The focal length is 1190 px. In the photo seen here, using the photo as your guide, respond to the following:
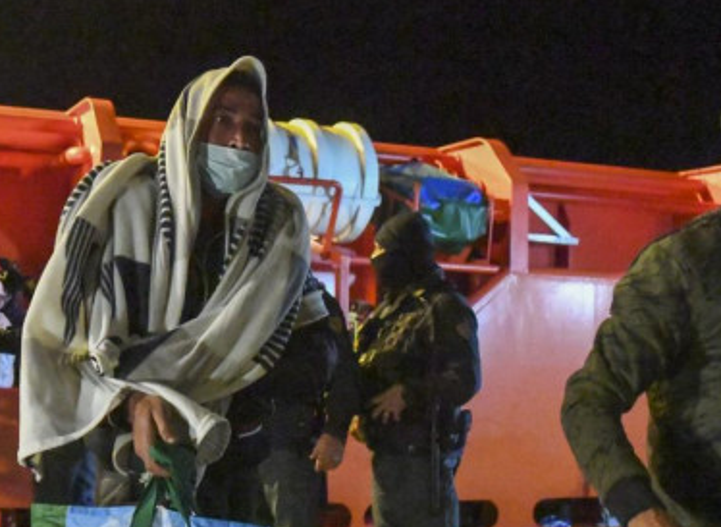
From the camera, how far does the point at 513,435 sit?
25.4 feet

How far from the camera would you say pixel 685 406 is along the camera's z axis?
2.55 metres

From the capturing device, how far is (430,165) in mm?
8346

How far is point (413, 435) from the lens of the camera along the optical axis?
514 cm

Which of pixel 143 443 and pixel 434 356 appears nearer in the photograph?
pixel 143 443

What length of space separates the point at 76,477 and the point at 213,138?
8.73 ft

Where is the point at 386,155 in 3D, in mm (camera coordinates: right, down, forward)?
(168, -716, 8063)

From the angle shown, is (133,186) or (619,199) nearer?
(133,186)

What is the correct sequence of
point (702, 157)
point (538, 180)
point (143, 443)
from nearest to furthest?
point (143, 443) → point (538, 180) → point (702, 157)

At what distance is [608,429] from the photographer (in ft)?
7.84

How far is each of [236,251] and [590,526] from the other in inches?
239

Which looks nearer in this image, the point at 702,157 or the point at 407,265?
the point at 407,265

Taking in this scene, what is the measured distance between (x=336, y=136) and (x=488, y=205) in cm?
113

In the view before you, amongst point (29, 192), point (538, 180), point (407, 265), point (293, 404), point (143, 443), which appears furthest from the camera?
point (538, 180)

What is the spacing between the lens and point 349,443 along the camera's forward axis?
7100mm

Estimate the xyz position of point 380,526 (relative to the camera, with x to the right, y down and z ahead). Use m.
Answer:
(0.09, 1.16, 5.23)

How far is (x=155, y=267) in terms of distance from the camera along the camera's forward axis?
265 centimetres

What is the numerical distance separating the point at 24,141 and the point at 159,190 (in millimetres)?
4704

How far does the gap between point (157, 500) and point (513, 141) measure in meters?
29.4

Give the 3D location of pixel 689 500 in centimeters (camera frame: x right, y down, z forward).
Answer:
(69, 50, 255)

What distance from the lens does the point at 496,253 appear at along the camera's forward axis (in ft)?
26.1

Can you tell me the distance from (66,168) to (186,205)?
4875mm

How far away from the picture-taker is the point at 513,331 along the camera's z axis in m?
7.81
